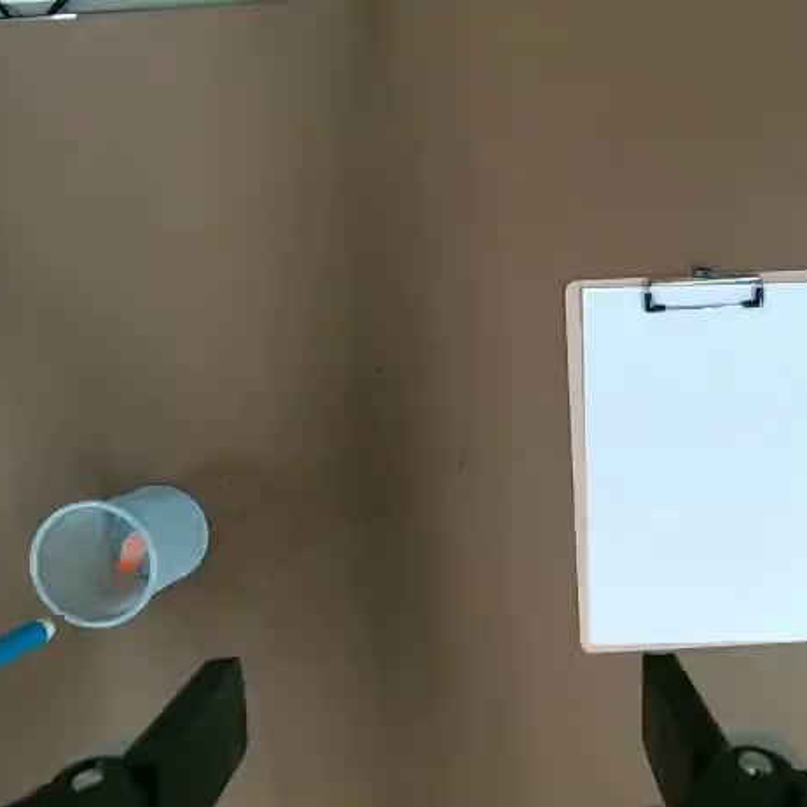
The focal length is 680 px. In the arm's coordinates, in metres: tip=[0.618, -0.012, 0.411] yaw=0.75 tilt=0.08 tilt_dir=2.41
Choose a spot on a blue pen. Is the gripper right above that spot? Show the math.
Blue pen: at (7, 645)
Spot straight below the gripper: (481, 468)
Error right in the picture ≈ -0.286 m
Error up in the picture ≈ -0.088 m
Picture right, in the arm's axes = (cos(yaw), sin(yaw)) = (cos(0.75), sin(0.75)) = (0.732, 0.682)
Picture up, in the arm's axes = (-sin(yaw), cos(yaw)) = (-0.682, 0.732)
Move = error right · picture right + error up · picture up = -0.286 · (0.732, 0.682) + (-0.088) · (-0.682, 0.732) = (-0.149, -0.259) m
New position = tip + move = (0.618, -0.012) + (-0.149, -0.259) = (0.469, -0.271) m
Distance to move = √((-0.149)² + (-0.259)²) = 0.299 m
Lined up (within 0.02 m)? 0.299 ≥ 0.02, so no
